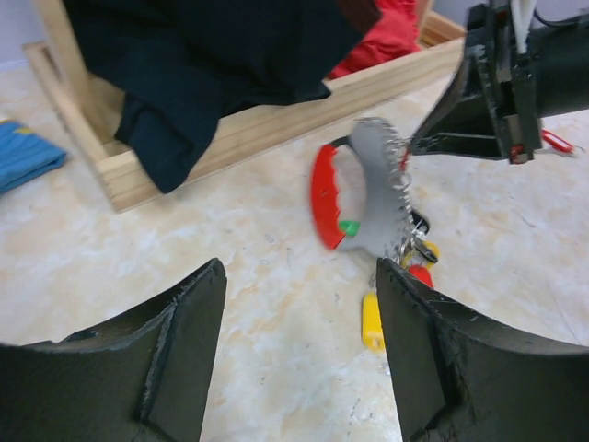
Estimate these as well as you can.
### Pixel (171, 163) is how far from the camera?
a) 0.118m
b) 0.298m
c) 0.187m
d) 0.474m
b

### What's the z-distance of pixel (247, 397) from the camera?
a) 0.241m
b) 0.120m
a

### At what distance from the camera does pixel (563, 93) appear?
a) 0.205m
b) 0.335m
a

